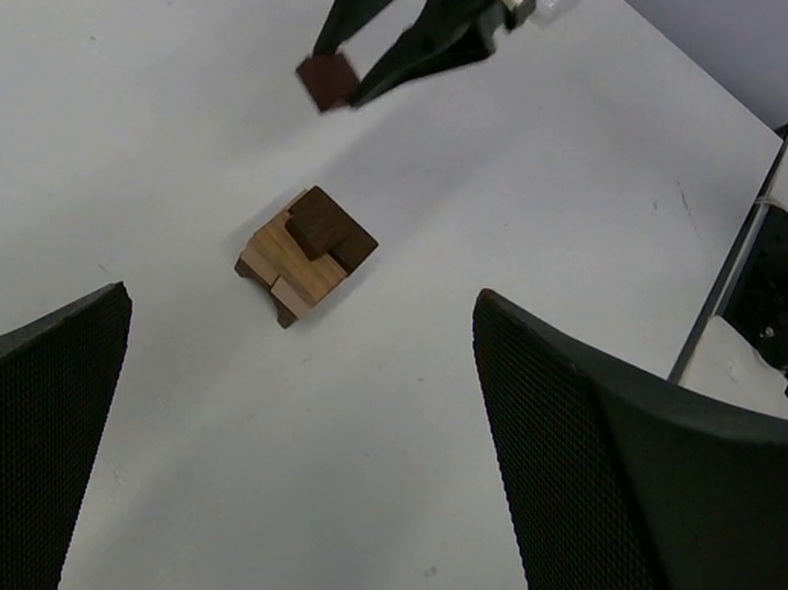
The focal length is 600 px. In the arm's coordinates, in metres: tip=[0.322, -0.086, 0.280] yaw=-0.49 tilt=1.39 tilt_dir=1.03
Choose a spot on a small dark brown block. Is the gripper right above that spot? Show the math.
Small dark brown block: at (328, 75)
Spot straight below the gripper: (192, 452)
Gap right in the image ≈ 0.036 m
Gap up in the image ≈ 0.166 m
Image right, in the arm's axes = (cos(yaw), sin(yaw)) = (cos(-0.49), sin(-0.49)) = (0.882, -0.471)
Image up, in the arm's axes = (-sin(yaw), cos(yaw)) = (0.471, 0.882)
Move = gap right × image right + gap up × image up = 0.036 × (0.882, -0.471) + 0.166 × (0.471, 0.882) = (0.110, 0.129) m
Goal = tip + move = (0.322, -0.086) + (0.110, 0.129) = (0.432, 0.043) m
Distance to move = √(0.110² + 0.129²) = 0.170 m
Lined up (within 0.02 m)? 0.170 ≥ 0.02, so no
